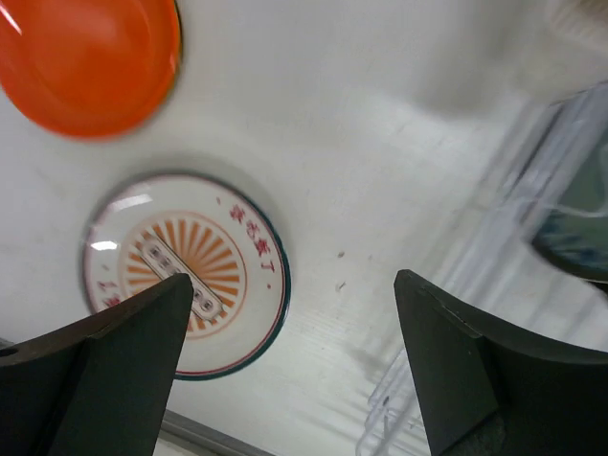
Prompt: Report the depth value at the spot at 92,68. Report lengths in centimetres. Return JSON.
Response: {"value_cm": 29.4}

Prompt: Can you estimate how far the spot at 83,223 is from the spot at 10,270 in centimetres? Return JSON.
Response: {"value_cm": 9.0}

Prompt: Give the 3D distance separating the spot at 92,68 and the spot at 237,147. Report lengths in centimetres. Return JSON.
Response: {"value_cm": 12.7}

Prompt: How much distance separates the camera from the spot at 98,212 in centimetres? Return JSON.
Response: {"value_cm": 32.7}

Prompt: i need the depth for the spot at 83,223
Report lengths in centimetres. Return JSON.
Response: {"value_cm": 33.1}

